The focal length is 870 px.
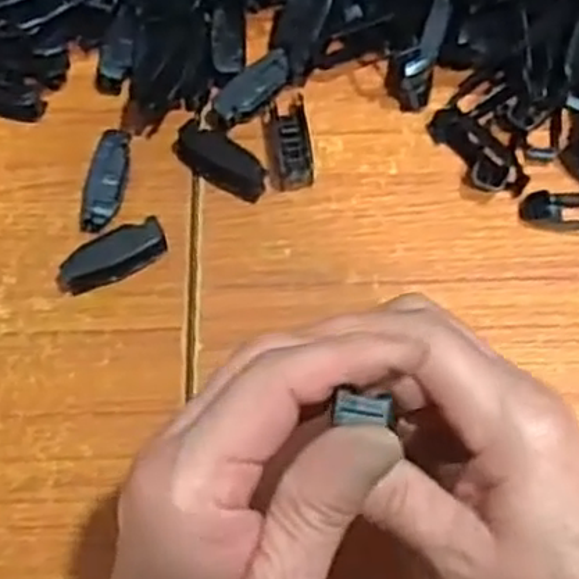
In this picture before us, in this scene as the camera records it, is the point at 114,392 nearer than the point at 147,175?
Yes

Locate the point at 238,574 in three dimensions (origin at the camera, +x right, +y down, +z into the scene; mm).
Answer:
(-14, 77, 237)

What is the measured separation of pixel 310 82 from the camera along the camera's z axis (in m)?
0.451

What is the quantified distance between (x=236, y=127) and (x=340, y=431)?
232mm

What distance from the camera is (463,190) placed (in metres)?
0.426

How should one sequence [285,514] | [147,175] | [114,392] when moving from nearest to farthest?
[285,514] → [114,392] → [147,175]

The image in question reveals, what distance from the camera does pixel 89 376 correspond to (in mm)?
388

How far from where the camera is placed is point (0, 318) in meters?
0.399

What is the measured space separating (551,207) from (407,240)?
0.073 m

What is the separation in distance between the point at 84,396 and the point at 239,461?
0.538 ft

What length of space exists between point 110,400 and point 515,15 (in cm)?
26.3

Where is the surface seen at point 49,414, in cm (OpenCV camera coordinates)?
(-10.4, 5.4, 38.2)

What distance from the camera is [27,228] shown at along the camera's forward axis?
1.371 feet

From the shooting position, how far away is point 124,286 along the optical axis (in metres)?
0.403

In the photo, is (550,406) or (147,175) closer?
(550,406)

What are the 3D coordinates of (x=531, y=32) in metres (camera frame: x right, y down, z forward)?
(0.116, -0.124, 0.419)

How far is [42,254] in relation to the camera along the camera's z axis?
0.412 metres

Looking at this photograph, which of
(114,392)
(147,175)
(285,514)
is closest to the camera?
(285,514)

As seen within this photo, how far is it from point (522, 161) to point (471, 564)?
0.232 metres

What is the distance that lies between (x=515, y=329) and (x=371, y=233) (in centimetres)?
8.0

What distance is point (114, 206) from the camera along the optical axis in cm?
41.2

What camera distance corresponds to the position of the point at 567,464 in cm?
25.7
